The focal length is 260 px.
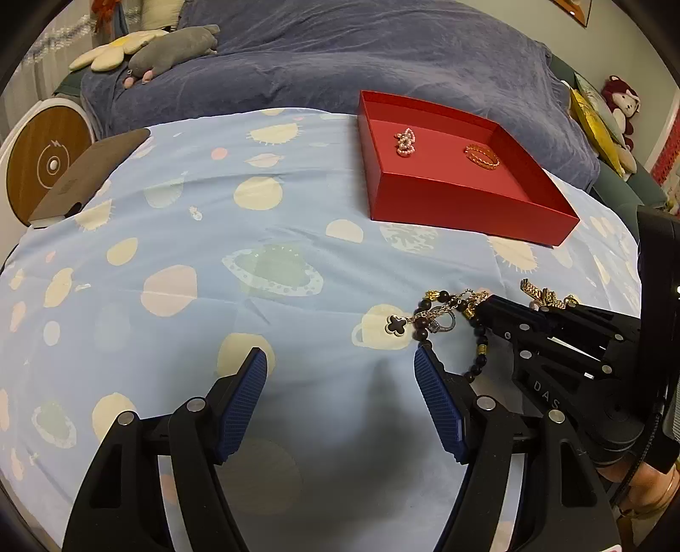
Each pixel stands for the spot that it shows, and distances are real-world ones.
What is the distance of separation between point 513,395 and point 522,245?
0.16 metres

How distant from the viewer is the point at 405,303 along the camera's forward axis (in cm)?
17.5

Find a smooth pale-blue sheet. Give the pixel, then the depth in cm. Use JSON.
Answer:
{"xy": [213, 237], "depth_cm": 18.6}

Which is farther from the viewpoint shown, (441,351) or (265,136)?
(265,136)

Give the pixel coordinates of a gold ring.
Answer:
(481, 156)

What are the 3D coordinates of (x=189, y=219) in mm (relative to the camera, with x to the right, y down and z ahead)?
(-131, -56, 195)

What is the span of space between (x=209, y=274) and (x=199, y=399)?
0.11 metres

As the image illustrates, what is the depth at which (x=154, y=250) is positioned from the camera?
0.17 meters

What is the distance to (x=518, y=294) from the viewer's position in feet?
0.63

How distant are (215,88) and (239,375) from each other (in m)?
0.88

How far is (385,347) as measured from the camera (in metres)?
0.16

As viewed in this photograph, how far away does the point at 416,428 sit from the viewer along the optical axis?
130 mm

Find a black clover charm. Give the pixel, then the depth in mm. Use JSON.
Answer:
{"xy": [396, 324], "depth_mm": 165}

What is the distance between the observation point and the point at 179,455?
0.161 ft

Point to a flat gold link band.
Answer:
(539,293)

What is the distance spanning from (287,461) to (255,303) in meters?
0.10

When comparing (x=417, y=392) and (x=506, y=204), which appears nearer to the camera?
(x=417, y=392)

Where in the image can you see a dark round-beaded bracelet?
(478, 360)

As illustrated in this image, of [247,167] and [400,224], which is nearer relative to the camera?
[400,224]

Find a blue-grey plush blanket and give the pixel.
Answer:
(361, 54)

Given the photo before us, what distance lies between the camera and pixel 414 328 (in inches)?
6.49

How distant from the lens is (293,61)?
2.014ft

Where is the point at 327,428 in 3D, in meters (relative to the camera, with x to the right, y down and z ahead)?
(-0.008, 0.076, 0.126)
